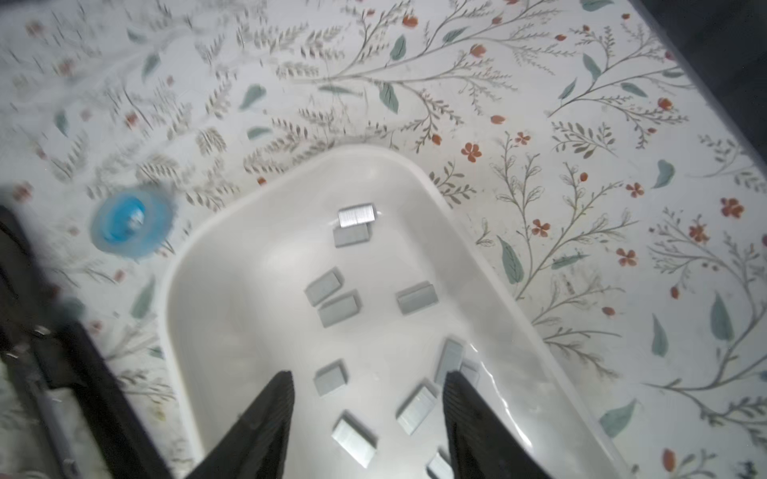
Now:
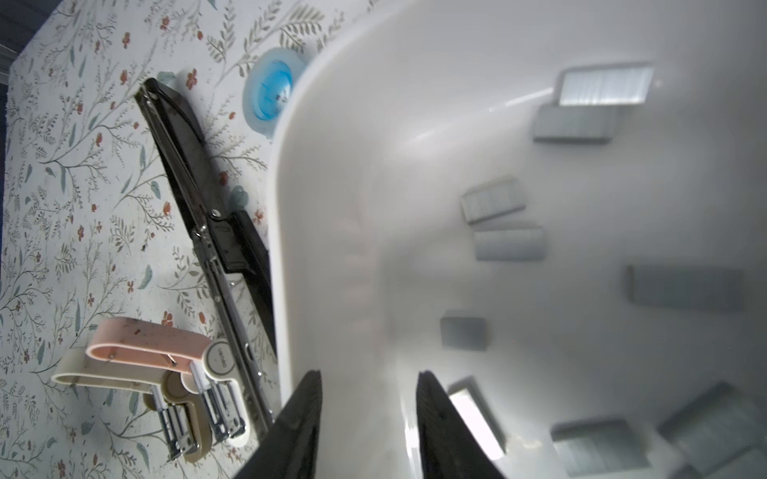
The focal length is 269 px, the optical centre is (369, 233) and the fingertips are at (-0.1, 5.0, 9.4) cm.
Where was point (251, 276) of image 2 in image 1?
[81, 389]
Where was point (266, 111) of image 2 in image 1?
[115, 233]
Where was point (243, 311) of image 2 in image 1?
[67, 428]
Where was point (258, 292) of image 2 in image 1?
[89, 405]
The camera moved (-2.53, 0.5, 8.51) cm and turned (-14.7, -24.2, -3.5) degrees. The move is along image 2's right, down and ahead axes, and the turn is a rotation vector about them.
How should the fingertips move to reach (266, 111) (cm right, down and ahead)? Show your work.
Same point in image 1: (115, 233)
Lens distortion: small, but non-square pixels can throw off triangulation
Depth: about 18.0 cm
Right of the camera: about -6.9 cm
Down from the camera: about -7.6 cm
Offset = (right, down, depth) - fingertips = (-6.9, -7.6, 18.0) - (-0.1, 5.0, 9.4) = (-6.8, -12.6, 8.6) cm
Between the fingers? no
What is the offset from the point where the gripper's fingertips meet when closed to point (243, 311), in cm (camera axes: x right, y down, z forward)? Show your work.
Same point in image 1: (67, 428)
Lens distortion: small, but non-square pixels can throw off triangulation
Depth: about 15.9 cm
Right of the camera: about -7.5 cm
Down from the camera: about 4.3 cm
Offset = (right, down, depth) - fingertips = (-7.5, 4.3, 15.9) - (-0.1, 5.0, 9.4) = (-7.4, -0.7, 6.5) cm
Between the fingers? no
